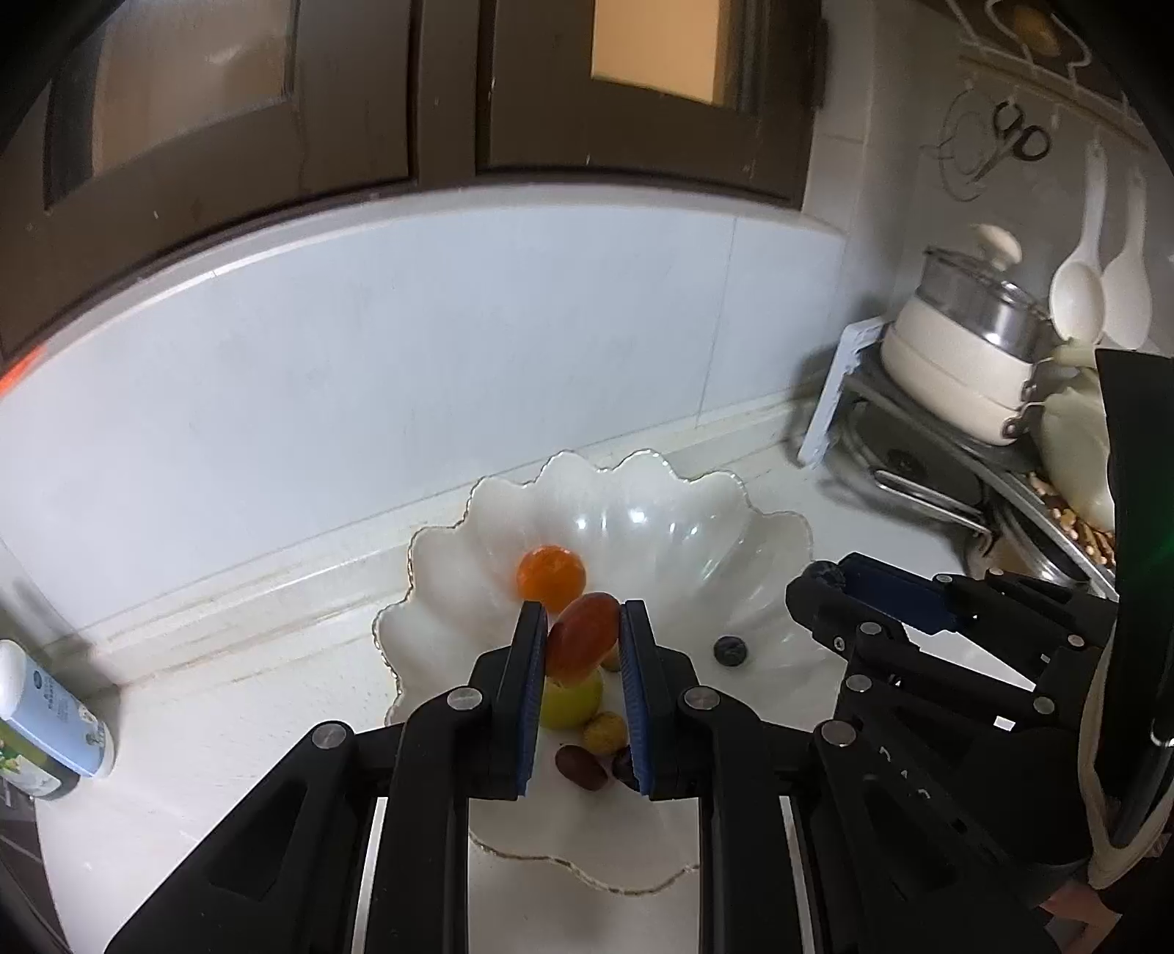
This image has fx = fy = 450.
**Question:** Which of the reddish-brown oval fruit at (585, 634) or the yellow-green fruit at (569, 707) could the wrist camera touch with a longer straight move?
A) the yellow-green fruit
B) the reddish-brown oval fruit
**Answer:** A)

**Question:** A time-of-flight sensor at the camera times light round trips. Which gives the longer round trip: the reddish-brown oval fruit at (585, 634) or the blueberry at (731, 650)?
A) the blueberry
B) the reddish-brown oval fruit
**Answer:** A)

